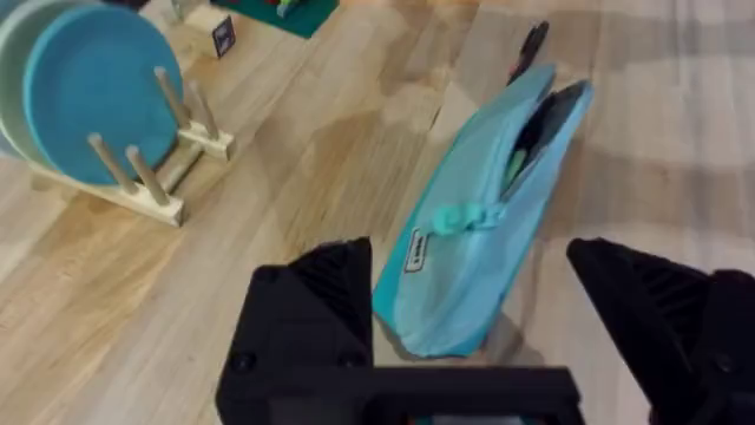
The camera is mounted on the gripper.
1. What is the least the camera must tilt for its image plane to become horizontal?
31 deg.
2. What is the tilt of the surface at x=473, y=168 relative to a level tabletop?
61 deg.
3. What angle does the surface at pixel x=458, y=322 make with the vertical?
27 deg.
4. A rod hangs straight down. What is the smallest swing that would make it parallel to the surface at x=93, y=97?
10 deg.
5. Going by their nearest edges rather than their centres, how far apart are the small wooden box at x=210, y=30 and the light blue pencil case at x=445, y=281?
239mm.
